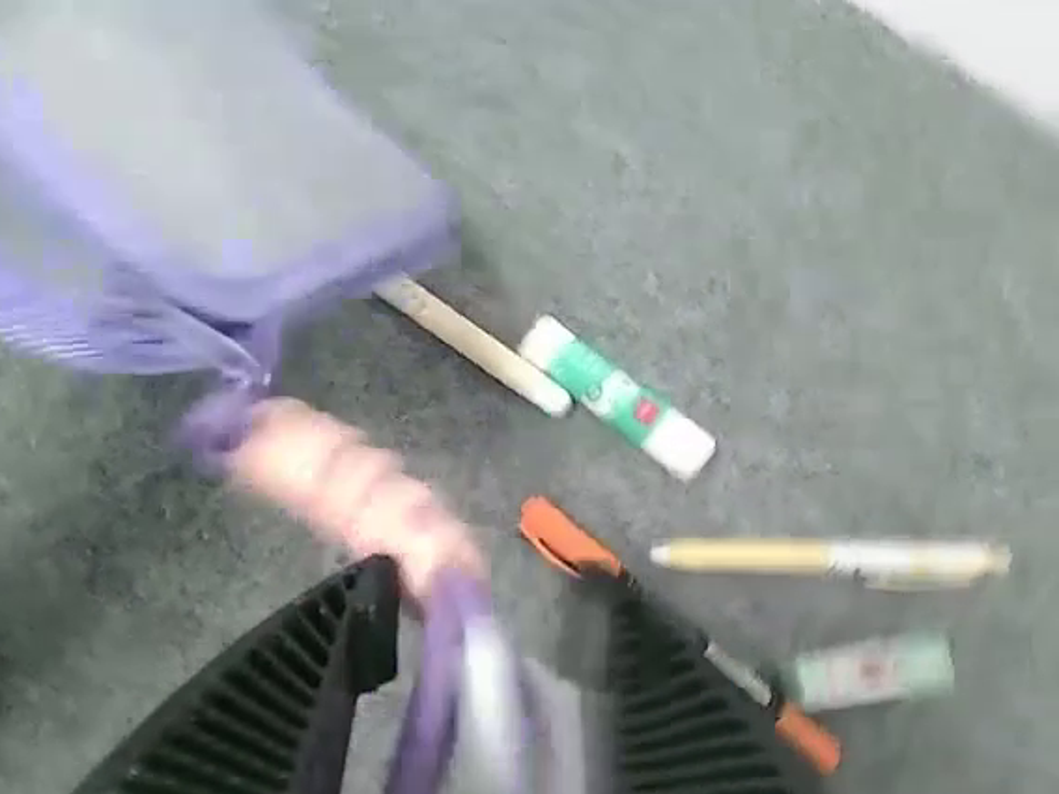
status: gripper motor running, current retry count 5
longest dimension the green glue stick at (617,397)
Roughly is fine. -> My estimate is 9 cm.
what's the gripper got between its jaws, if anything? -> a purple strap or loop
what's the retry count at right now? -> 5 retries
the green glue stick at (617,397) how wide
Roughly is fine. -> Close to 2 cm.
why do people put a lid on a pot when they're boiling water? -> the lid traps heat so the water boils faster.
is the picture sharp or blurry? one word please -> blurry
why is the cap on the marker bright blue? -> it's not blue, the cap is orange
